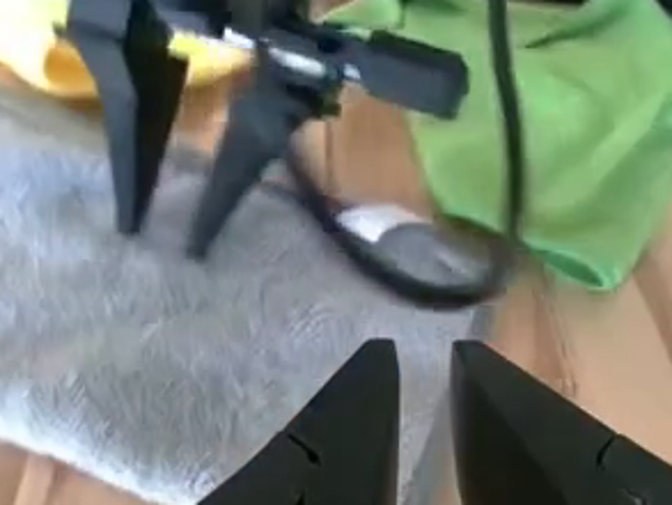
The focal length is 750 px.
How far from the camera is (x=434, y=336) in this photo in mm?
279

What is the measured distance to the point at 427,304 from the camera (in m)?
0.291

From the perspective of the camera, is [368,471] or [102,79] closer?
[368,471]

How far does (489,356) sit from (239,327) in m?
0.184

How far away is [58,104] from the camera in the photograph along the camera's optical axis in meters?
0.367

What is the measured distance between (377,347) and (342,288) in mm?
190

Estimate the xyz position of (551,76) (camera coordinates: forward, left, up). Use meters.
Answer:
(0.402, -0.118, 0.096)

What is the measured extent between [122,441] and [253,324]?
64 mm

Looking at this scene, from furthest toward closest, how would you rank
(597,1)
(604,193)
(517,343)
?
1. (597,1)
2. (604,193)
3. (517,343)

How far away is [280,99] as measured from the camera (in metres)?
0.262

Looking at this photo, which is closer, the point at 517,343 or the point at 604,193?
the point at 517,343

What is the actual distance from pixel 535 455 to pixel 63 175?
0.973 feet

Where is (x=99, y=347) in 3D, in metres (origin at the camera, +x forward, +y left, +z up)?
(0.259, 0.081, -0.033)

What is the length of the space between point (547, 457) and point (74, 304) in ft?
0.767

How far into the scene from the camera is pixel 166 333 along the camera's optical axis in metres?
0.267

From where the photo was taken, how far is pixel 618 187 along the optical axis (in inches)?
13.67

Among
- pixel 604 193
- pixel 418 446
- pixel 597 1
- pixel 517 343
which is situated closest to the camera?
pixel 418 446

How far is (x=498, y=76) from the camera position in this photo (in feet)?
1.261

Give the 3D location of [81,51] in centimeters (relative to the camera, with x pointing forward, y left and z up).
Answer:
(25.5, 8.6, 6.8)

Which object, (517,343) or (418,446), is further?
(517,343)

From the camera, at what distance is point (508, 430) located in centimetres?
7.6

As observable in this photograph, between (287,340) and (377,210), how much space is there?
8.7 centimetres

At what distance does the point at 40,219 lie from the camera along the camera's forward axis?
0.305m
